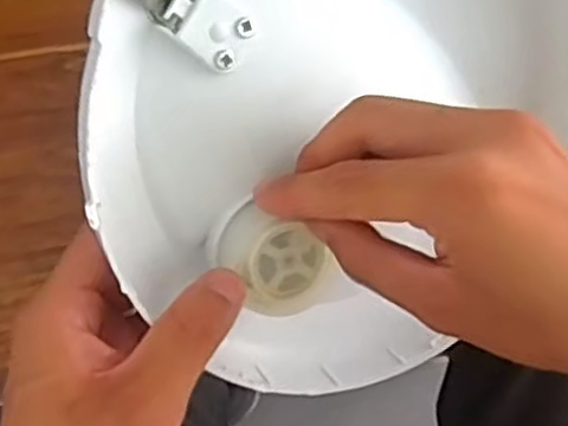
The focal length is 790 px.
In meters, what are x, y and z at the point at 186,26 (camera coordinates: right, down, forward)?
(-0.032, -0.062, 0.263)

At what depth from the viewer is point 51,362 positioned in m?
0.261

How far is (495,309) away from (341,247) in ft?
0.197

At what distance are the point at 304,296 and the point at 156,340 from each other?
0.204 ft

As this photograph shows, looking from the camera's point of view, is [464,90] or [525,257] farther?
[464,90]

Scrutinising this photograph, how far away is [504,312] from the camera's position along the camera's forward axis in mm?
234

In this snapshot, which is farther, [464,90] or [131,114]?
[464,90]

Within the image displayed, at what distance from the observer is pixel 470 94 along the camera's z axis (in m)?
0.343

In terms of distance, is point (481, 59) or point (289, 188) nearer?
point (289, 188)

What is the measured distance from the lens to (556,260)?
22.6 centimetres

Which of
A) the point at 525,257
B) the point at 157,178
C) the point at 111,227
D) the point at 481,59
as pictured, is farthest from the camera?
the point at 481,59

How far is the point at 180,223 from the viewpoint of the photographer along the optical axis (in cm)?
29.2

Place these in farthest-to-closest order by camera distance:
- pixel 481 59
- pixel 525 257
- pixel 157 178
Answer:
pixel 481 59 → pixel 157 178 → pixel 525 257

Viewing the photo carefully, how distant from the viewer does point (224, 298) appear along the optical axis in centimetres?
27.3

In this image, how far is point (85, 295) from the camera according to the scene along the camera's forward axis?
0.273 metres

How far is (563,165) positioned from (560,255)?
0.029m

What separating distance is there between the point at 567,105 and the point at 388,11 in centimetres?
8.7

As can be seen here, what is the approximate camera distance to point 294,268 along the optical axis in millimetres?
292

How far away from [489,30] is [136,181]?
0.523 feet

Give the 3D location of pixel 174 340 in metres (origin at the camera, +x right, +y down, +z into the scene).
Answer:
(-0.036, 0.042, 0.259)

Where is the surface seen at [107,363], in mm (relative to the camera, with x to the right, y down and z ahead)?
(-59, 51, 266)

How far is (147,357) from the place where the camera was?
25.6 centimetres

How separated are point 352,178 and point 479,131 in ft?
0.136
